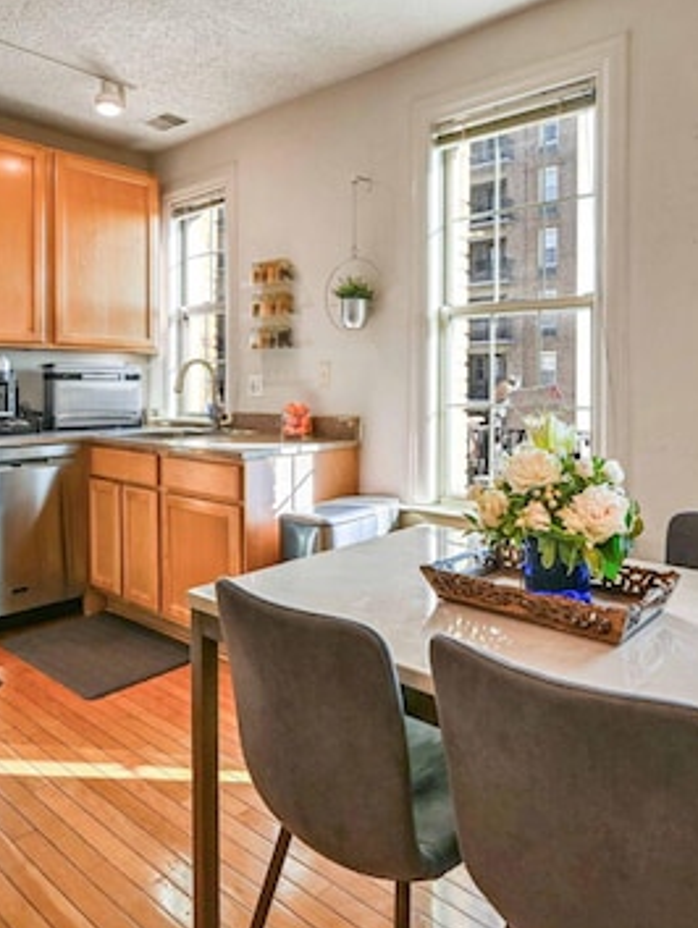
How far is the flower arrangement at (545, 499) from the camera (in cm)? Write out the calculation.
Endpoints: (499, 462), (627, 558)
True span ≈ 28.3 cm
Span in the image = √((627 - 499)² + (558 - 462)²) = 160 px
Focal length ≈ 700 px
Distance = focal length · true span / span in the image = 700 · 28.3 / 160 = 123.8 cm
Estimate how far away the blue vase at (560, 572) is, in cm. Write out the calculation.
Endpoints: (522, 571), (589, 571)
True span ≈ 12.2 cm
Span in the image = 589 - 522 = 67 px
Distance = focal length · true span / span in the image = 700 · 12.2 / 67 = 127.5 cm
